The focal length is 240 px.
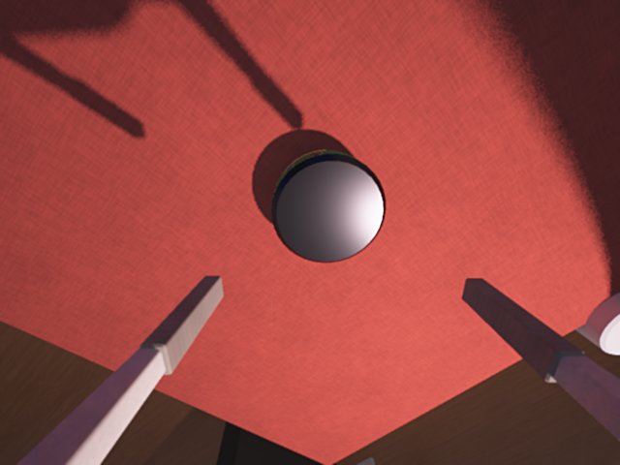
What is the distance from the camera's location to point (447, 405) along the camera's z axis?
1764 mm

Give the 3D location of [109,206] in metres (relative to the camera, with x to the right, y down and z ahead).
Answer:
(-0.164, -0.021, 0.194)

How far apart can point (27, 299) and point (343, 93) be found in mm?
340

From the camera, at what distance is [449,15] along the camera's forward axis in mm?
156

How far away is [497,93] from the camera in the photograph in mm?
177

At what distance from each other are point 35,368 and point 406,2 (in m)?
2.225

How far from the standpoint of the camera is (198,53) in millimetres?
156

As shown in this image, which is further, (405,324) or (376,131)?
(405,324)

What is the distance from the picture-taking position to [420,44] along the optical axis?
16.1 cm

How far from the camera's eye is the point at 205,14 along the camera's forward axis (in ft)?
0.486

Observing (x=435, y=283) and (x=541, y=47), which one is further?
(x=435, y=283)

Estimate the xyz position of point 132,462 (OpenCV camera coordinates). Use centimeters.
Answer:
(-136.5, 176.6, 182.3)

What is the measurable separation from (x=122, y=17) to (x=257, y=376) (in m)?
0.345

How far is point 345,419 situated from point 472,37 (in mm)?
446

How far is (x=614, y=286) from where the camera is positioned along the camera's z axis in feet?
0.873

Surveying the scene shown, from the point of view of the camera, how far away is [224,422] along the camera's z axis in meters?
1.683

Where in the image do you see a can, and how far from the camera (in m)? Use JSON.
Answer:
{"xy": [327, 206], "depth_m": 0.169}
